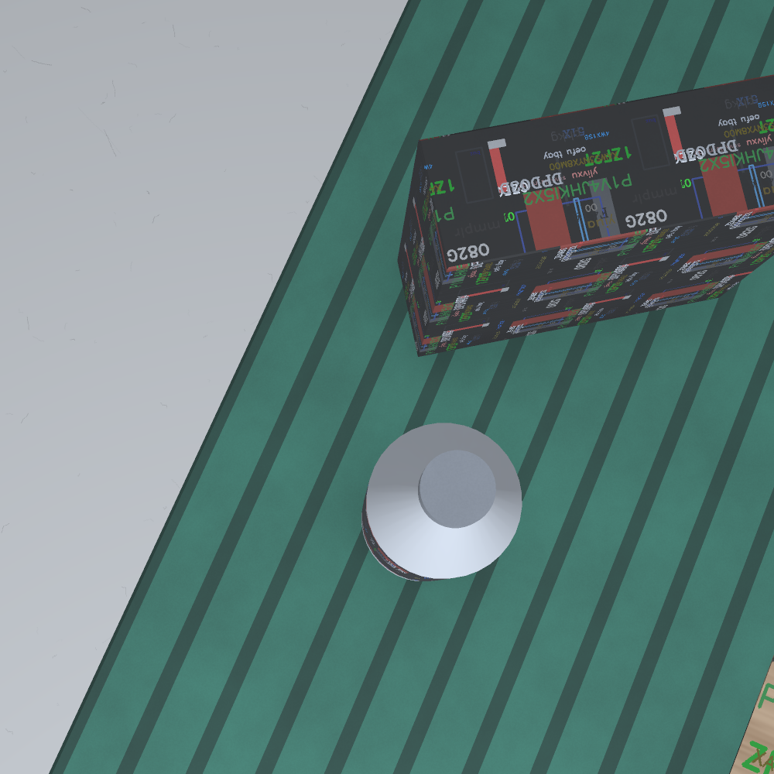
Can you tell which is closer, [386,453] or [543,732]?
[386,453]

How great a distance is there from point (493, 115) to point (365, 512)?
273 millimetres

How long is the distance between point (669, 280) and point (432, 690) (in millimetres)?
252

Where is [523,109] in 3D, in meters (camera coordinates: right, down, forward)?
(0.080, -0.163, 0.728)

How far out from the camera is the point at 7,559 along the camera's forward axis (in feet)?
4.201

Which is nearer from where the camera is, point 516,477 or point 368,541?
point 516,477

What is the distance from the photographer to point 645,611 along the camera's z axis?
2.241 ft

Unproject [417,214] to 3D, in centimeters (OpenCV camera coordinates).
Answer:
(1.4, -8.0, 57.3)

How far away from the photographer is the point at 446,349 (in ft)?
2.282

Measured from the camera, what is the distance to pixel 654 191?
0.520 m

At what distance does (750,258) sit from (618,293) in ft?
0.220

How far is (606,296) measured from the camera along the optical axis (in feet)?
2.094

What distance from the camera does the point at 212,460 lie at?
2.255 feet

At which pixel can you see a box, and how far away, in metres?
(588, 214), 0.518 metres

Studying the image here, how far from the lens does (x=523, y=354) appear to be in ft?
2.310

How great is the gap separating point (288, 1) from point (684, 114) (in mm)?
953

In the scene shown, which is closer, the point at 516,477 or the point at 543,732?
the point at 516,477

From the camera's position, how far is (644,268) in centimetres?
59.0
